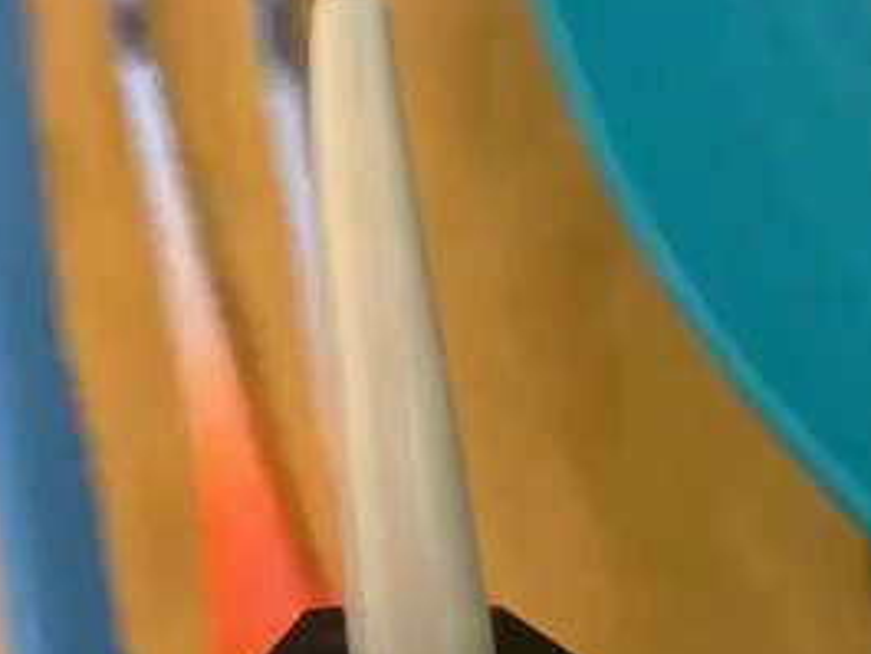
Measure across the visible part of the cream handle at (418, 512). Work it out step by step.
True span: about 1.0 cm
Edge pixels: (342, 517), (470, 509)
Span in pixels = sqrt((470 - 342)^2 + (517 - 509)^2) = 128 px
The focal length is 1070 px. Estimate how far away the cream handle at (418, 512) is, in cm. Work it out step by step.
Depth = focal length * true span / span in pixels = 1070 * 1.0 / 128 = 8.4 cm
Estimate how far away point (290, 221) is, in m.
0.161
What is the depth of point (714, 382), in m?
0.123
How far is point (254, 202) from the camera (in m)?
0.164
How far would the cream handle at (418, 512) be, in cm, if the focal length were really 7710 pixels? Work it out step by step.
Depth = focal length * true span / span in pixels = 7710 * 1.0 / 128 = 60.2 cm
